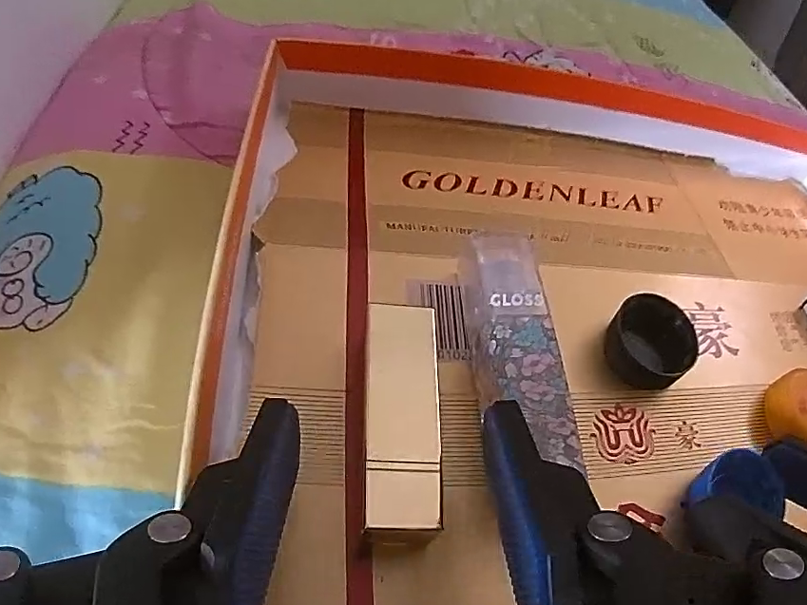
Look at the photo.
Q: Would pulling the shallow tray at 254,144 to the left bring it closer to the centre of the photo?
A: no
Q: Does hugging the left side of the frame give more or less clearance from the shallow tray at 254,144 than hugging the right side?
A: less
